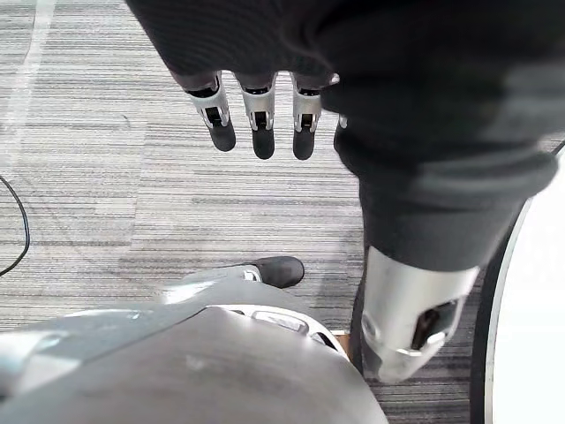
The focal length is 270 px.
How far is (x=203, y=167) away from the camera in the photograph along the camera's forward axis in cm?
61.6

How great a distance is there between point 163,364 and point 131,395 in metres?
0.02

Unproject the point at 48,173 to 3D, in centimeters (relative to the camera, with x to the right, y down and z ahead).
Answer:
(-54.3, -10.5, 59.9)

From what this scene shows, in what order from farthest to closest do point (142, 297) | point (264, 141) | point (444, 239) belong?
point (142, 297) > point (264, 141) > point (444, 239)

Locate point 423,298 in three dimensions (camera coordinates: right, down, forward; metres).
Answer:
(0.036, 0.021, 0.071)

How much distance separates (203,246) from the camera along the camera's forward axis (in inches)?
22.81

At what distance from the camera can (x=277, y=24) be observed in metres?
0.07

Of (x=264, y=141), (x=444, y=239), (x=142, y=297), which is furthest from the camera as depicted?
(x=142, y=297)

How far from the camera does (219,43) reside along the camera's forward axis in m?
0.07

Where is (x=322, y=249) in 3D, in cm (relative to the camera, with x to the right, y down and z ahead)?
(7.1, 6.4, 58.0)

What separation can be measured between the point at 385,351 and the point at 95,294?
0.65 m

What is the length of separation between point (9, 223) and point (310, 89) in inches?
29.93

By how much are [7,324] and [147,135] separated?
1.596 ft

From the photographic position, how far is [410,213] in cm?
6.0

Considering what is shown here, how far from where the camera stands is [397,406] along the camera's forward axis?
1.754 feet

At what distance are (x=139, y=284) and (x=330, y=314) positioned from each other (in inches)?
16.06

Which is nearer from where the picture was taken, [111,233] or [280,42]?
[280,42]

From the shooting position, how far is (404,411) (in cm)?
53.4

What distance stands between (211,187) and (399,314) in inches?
22.83

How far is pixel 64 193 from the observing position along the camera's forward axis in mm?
593

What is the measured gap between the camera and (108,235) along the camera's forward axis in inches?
22.86

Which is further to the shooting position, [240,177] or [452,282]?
[240,177]

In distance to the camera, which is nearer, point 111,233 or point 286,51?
point 286,51
